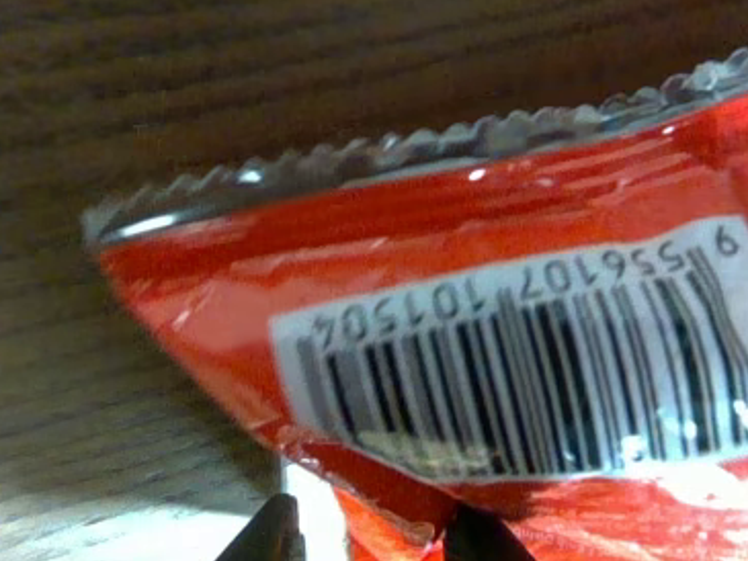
The end-effector-frame vertical offset from the gripper line to the packet at <624, 322> comes out to 3.9 cm up.
In the photo, the packet at <624, 322> is found to the right of the gripper.
